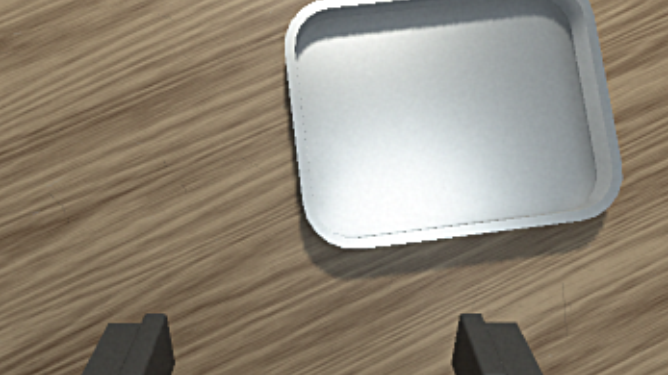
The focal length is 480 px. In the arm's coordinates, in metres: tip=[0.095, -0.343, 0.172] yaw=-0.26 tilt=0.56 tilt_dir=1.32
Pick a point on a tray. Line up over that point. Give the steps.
Tray: at (451, 110)
Going straight down, the gripper lands at: (315, 287)
Error right in the picture ≈ 0.056 m
Error up in the picture ≈ 0.073 m
Picture right, in the arm's axes = (cos(yaw), sin(yaw)) = (cos(-0.26), sin(-0.26)) = (0.966, -0.257)
Picture up, in the arm's axes = (-sin(yaw), cos(yaw)) = (0.257, 0.966)
Move = error right × picture right + error up × picture up = 0.056 × (0.966, -0.257) + 0.073 × (0.257, 0.966) = (0.073, 0.056) m
Goal = tip + move = (0.095, -0.343) + (0.073, 0.056) = (0.168, -0.287) m
Length of the move = √(0.073² + 0.056²) = 0.092 m
Lined up before the move (within 0.02 m)? 0.092 ≥ 0.02, so no
